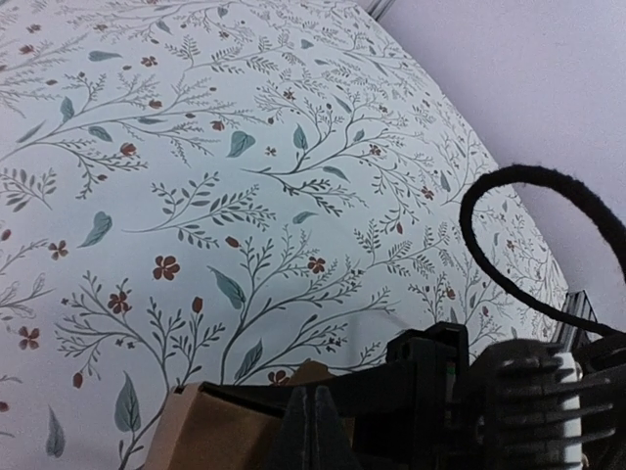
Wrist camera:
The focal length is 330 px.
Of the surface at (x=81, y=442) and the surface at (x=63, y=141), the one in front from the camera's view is the surface at (x=81, y=442).
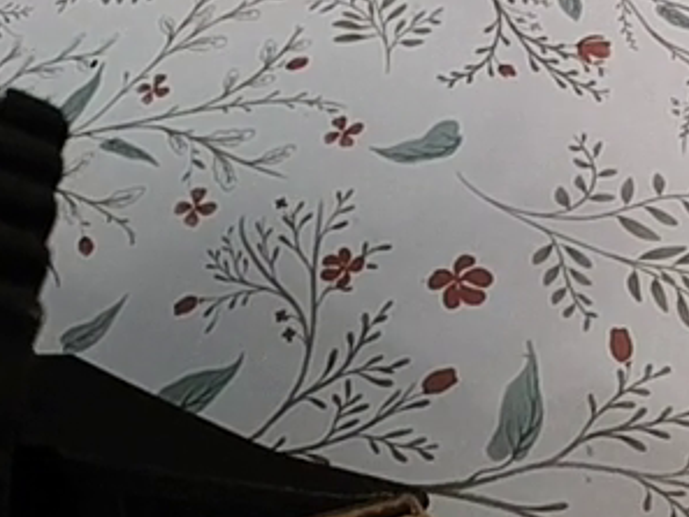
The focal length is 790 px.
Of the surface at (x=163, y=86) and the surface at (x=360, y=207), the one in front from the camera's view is the surface at (x=360, y=207).
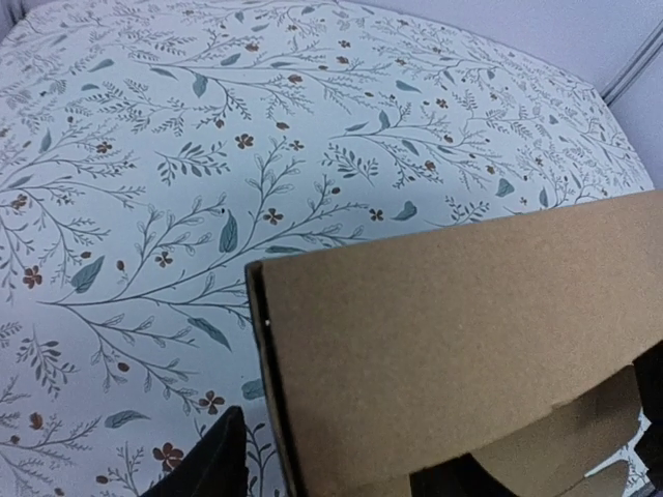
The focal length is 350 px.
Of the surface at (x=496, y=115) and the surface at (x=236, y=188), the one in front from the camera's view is the surface at (x=236, y=188).
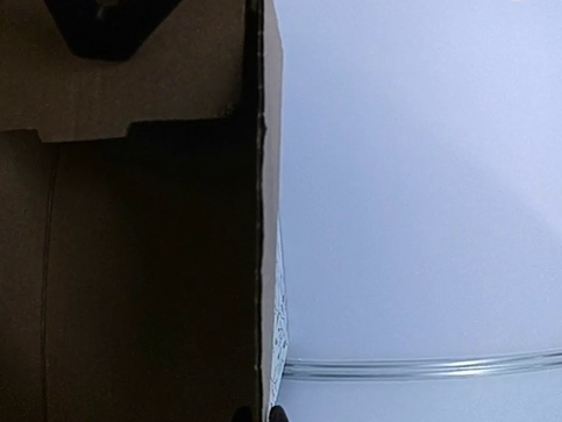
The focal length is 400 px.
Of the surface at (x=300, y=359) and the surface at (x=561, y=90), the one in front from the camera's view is the surface at (x=561, y=90).
